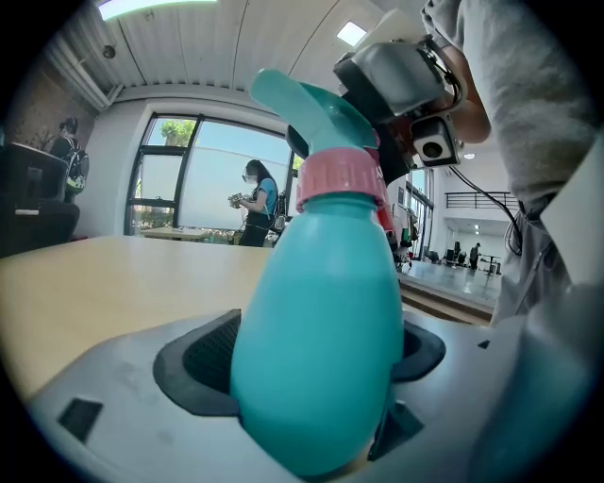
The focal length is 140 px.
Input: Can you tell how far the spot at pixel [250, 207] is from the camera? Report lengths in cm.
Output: 137.2 centimeters
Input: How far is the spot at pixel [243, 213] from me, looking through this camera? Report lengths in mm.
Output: 2160 millimeters
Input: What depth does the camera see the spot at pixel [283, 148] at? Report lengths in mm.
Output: 2295 millimeters
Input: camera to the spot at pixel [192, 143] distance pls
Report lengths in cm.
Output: 159.7 centimeters
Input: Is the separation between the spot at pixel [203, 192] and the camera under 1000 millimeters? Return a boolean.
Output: false
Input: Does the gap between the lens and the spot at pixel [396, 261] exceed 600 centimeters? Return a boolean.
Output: false
